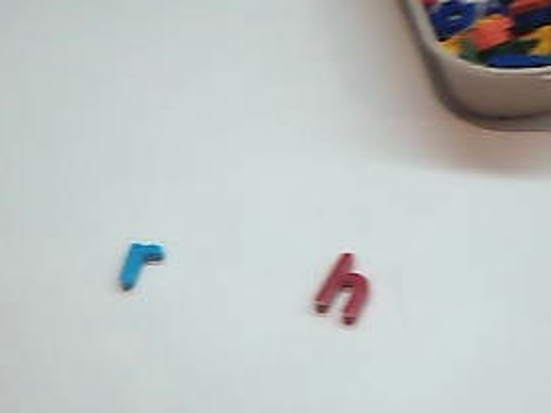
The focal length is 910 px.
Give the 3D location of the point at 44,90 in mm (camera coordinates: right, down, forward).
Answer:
(-135, -68, 529)

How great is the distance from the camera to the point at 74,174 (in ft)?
1.586

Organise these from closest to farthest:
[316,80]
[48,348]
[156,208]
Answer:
[48,348]
[156,208]
[316,80]

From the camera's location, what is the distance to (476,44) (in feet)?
1.570

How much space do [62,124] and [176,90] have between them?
0.218ft

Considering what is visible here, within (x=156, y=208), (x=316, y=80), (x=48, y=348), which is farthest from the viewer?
(x=316, y=80)

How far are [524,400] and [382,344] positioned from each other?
6.3 cm

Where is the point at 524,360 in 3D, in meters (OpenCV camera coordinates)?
(0.105, 0.065, 0.388)

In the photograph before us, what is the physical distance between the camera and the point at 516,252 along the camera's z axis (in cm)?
42.3

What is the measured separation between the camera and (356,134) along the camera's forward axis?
481 millimetres

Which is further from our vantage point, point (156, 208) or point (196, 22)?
point (196, 22)

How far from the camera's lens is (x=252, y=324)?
41.2 centimetres

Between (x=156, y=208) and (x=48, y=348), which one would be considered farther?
(x=156, y=208)

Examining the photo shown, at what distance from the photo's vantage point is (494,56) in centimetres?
47.4

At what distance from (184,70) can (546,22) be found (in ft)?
0.673

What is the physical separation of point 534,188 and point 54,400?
0.245m

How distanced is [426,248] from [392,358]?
2.42 inches

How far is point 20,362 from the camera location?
41.2 cm

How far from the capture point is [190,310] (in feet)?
1.380

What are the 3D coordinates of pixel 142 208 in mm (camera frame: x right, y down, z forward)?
(-68, 1, 463)

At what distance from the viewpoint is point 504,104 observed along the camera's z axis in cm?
44.3

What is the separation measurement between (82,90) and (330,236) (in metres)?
0.182

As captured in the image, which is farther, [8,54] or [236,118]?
[8,54]
